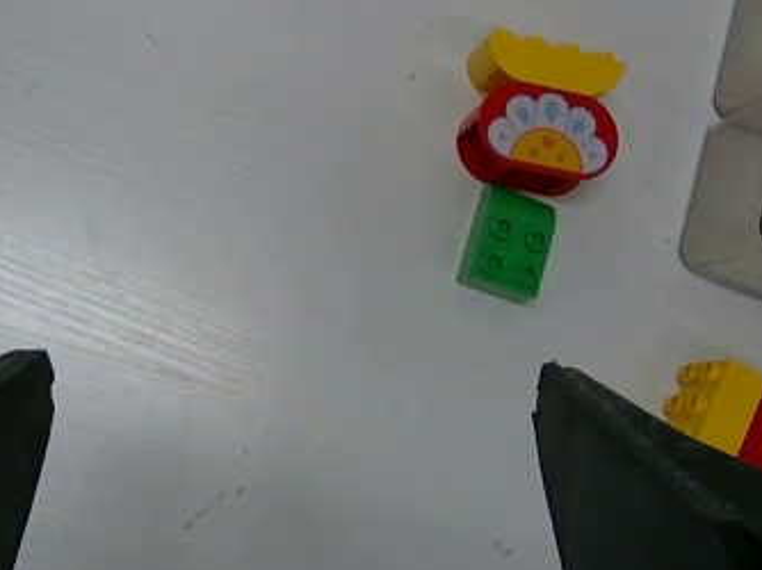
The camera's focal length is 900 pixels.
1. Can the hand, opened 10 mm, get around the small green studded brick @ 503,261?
No.
